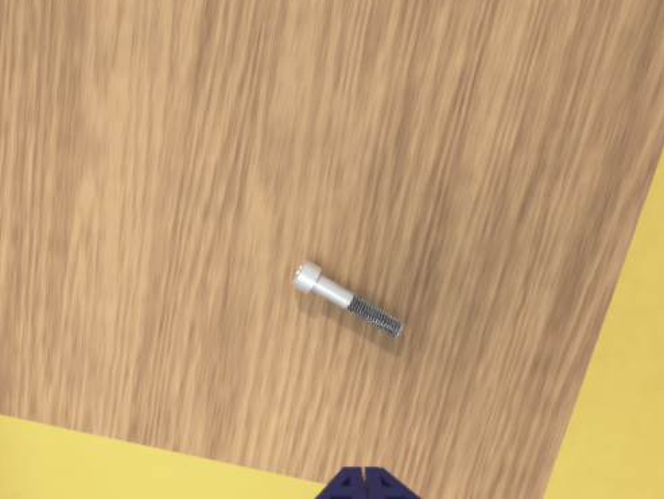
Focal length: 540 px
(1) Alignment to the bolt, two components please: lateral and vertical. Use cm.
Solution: left 0.1 centimetres and up 1.4 centimetres
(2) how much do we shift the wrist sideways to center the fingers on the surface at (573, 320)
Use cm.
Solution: right 9.5 centimetres
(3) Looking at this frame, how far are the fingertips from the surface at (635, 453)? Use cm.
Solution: approximately 17.2 centimetres
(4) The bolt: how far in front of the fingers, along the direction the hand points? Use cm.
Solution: approximately 9.5 centimetres
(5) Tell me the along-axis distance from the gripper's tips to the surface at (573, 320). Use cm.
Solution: approximately 10.1 centimetres
